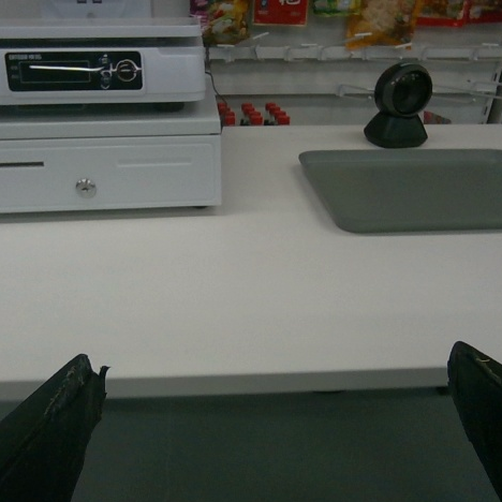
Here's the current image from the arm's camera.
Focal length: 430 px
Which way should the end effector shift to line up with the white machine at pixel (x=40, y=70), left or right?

left

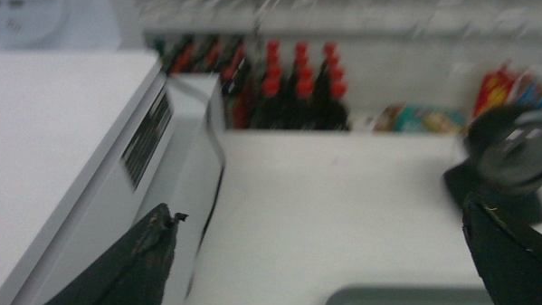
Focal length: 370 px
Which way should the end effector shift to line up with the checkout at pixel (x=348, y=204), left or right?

right

